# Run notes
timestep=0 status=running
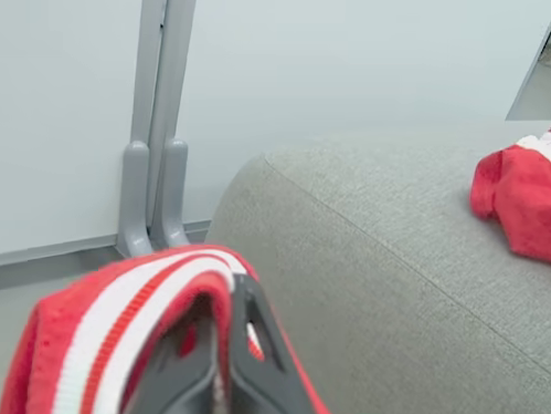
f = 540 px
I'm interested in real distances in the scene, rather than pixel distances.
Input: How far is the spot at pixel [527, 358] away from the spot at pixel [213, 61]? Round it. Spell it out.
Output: Fifty-nine centimetres
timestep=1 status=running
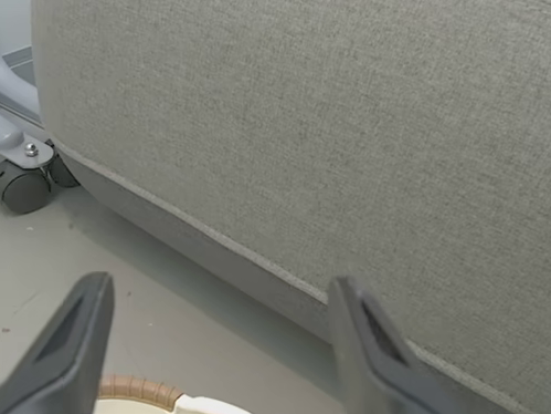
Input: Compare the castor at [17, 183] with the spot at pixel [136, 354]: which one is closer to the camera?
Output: The spot at pixel [136, 354]
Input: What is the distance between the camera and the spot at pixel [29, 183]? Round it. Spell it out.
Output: Fifty-five centimetres
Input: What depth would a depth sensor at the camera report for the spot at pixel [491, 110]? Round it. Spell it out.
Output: Twenty-eight centimetres
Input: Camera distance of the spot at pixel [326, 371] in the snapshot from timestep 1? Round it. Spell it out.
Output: Forty-eight centimetres
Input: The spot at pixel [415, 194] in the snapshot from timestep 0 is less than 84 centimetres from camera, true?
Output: Yes
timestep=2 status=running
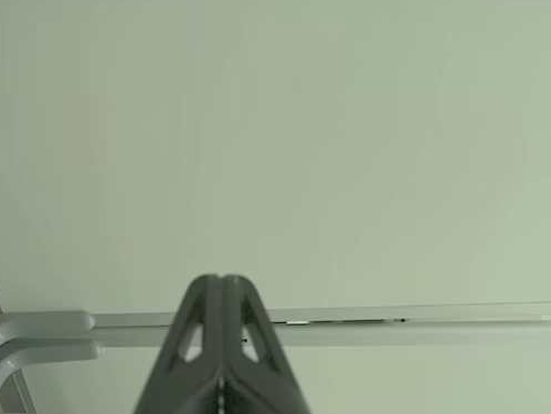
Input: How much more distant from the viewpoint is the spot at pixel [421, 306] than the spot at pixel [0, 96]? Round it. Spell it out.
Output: Twenty centimetres
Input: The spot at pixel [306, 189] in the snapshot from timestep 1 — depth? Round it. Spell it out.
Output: Thirty-five centimetres
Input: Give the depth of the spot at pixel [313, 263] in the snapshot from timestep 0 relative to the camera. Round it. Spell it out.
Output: Fifty-two centimetres
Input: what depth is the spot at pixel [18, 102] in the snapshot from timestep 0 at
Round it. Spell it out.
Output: Sixty-six centimetres
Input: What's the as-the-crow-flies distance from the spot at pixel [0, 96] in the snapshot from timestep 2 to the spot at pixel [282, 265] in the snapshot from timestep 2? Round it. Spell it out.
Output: Forty-seven centimetres
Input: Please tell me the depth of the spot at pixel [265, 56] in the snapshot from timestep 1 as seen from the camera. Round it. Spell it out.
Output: Thirty-three centimetres
